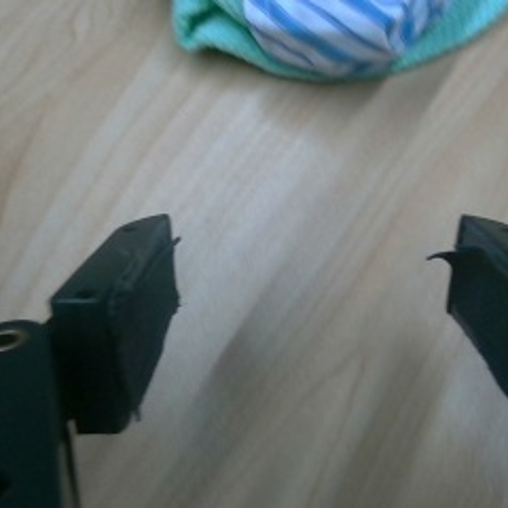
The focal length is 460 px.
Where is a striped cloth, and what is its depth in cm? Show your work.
Location: (335, 37)
Edge pixels: (257, 39), (418, 39)
Span in pixels = 418 - 257 = 161 px
Actual span ~ 5.2 cm
Depth = focal length * actual span / span in pixels = 460 * 5.2 / 161 = 14.9 cm
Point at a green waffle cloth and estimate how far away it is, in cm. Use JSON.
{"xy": [451, 30], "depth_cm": 15.7}
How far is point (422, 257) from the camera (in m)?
0.13
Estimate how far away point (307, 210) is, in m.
0.14
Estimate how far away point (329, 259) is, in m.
0.13
